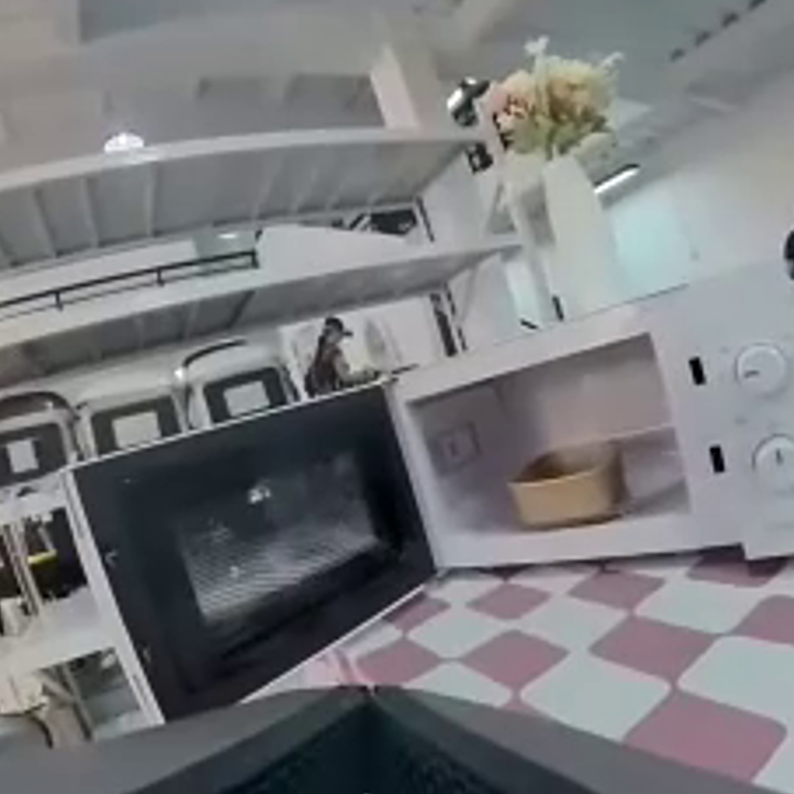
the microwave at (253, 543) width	230 mm
